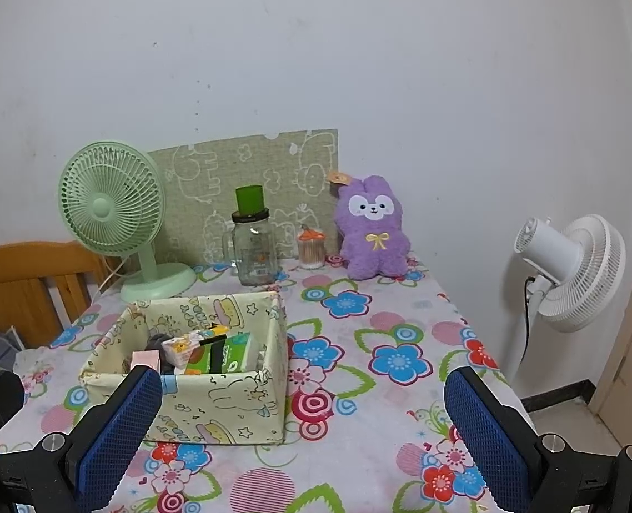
What distance separates the spot at (x=550, y=212) from the camera, in mm?
774 millimeters

distance camera the spot at (x=149, y=473)
I need it in mm.
257 millimeters

What's the camera's distance to the spot at (x=98, y=130), in mm?
660 millimeters

